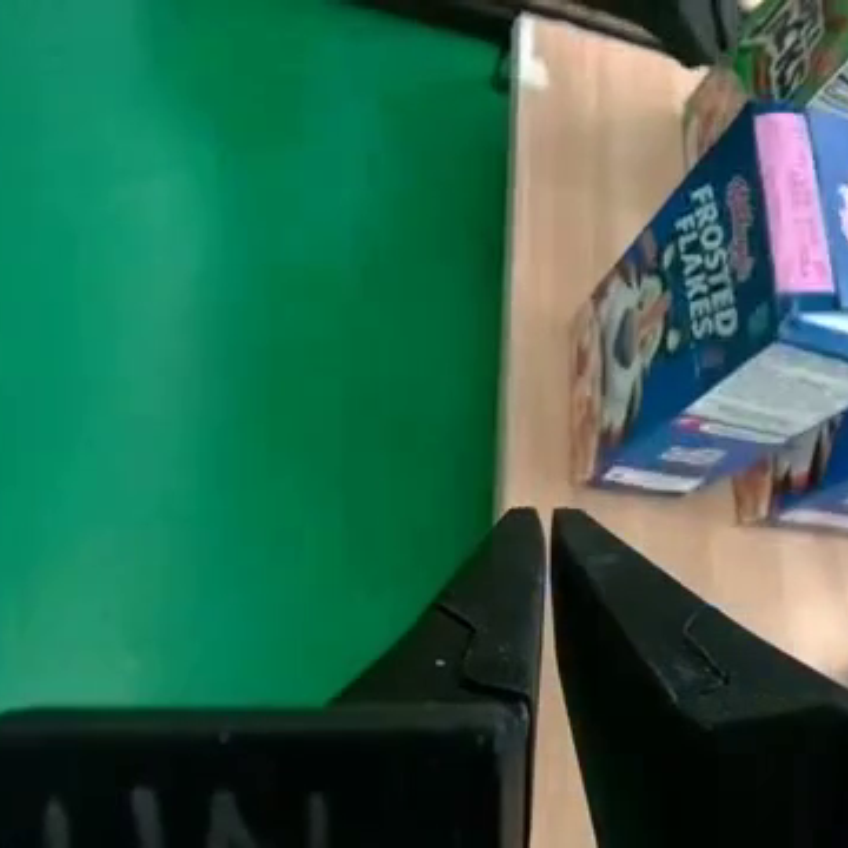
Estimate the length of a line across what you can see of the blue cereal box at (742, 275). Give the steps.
True size ≈ 10.2 cm
Edges: (742, 111), (742, 467)
Apparent size = 467 − 111 = 356 px
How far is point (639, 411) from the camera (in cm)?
23.4
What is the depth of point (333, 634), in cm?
27.4
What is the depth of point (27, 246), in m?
0.298
